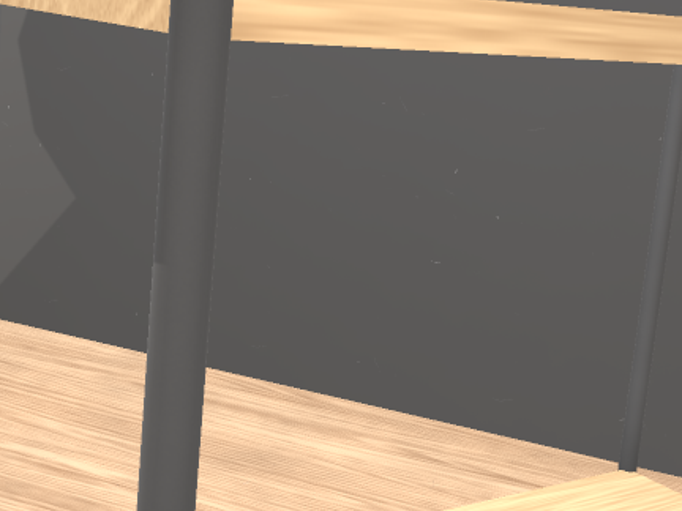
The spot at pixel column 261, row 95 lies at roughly 34.4 inches from the camera.
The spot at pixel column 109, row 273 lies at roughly 37.4 inches from the camera.
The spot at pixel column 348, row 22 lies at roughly 8.7 inches from the camera.
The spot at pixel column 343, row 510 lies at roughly 25.5 inches from the camera.
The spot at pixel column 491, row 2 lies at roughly 9.5 inches from the camera.
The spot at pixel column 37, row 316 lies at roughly 38.8 inches from the camera.
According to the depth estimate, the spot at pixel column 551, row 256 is 32.0 inches from the camera.
